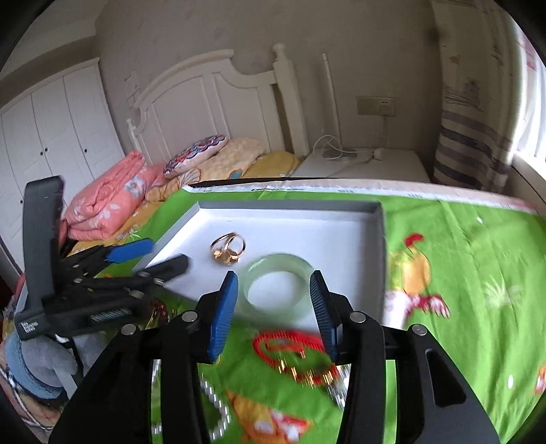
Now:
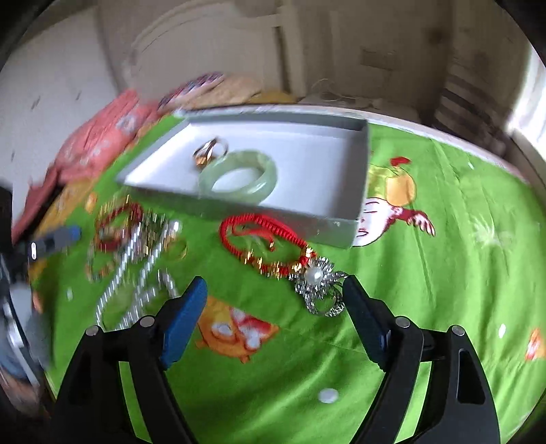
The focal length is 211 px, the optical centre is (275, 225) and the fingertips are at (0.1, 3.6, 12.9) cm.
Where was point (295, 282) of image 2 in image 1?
[326, 387]
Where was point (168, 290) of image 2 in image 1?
[212, 402]
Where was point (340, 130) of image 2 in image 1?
[354, 214]
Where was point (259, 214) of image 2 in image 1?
[291, 330]
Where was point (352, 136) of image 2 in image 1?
[367, 220]
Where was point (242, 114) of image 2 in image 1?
[255, 196]
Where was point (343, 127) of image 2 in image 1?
[357, 210]
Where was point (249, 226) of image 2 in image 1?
[282, 341]
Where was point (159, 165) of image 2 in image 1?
[176, 254]
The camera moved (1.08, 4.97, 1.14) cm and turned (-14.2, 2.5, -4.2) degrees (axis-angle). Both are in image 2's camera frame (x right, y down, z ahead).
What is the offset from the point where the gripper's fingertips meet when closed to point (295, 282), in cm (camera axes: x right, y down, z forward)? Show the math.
Match in image 1: (326, 387)
Lens distortion: too large to triangulate
Depth ~ 13.4 cm
Right of the camera = (x - centre x) * depth / focal length = (295 - 275) * 13.4 / 211 = 1.3 cm
Down from the camera = (y - centre y) * depth / focal length = (282 - 225) * 13.4 / 211 = 3.6 cm
From the fingertips = (right, down, depth) - fingertips = (1.3, 3.6, 13.4) - (0.1, 3.6, 12.9) = (1.2, 0.0, 0.5) cm
Is that point where the fingertips would close? yes
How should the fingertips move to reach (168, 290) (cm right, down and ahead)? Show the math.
Match in image 1: (212, 402)
Lens distortion: too large to triangulate
Depth ~ 13.7 cm
Right of the camera ~ -7.9 cm
Down from the camera ~ 4.8 cm
From the fingertips = (right, down, depth) - fingertips = (-7.9, 4.8, 13.7) - (0.1, 3.6, 12.9) = (-8.0, 1.2, 0.8) cm
Is that point where the fingertips would close? no
